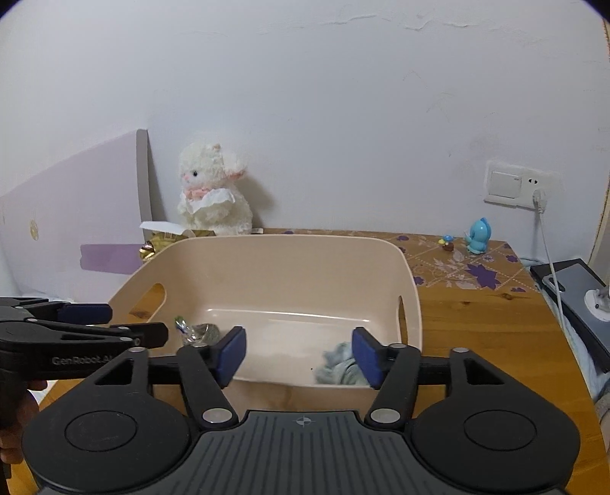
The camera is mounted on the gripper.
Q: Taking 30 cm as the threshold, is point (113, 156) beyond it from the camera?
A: yes
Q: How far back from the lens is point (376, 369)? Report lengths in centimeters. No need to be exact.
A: 10 cm
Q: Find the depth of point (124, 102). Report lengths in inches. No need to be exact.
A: 21 in
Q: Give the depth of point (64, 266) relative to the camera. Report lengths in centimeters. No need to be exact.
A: 80 cm
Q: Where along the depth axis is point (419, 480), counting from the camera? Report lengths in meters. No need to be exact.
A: 0.04 m
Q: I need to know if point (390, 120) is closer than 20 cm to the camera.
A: no
